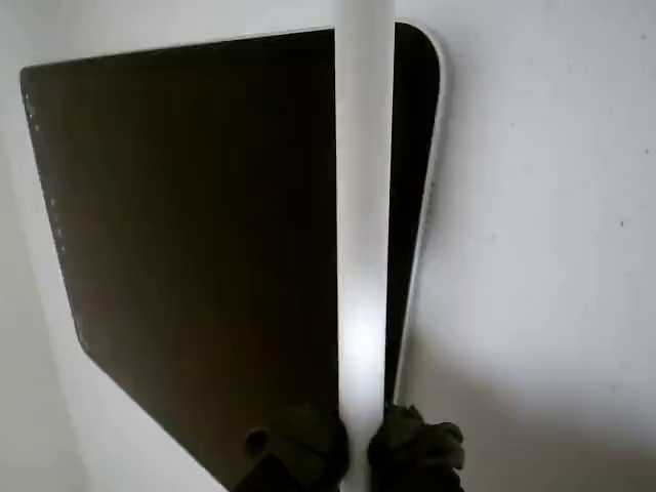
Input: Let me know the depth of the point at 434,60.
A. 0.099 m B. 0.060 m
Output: B
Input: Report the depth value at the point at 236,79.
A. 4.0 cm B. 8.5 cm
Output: B
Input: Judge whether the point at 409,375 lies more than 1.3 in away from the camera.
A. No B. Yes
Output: B
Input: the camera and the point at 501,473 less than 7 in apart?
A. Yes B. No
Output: A
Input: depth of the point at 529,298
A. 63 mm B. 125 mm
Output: A
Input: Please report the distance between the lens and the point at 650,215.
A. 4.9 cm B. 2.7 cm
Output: A
